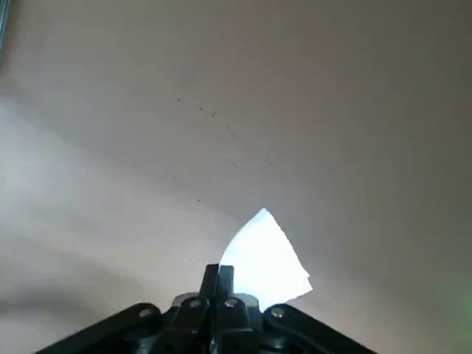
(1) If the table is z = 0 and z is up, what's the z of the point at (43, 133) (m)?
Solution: 0.000 m
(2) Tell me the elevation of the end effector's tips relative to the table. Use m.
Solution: 0.308 m
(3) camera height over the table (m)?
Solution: 0.438 m
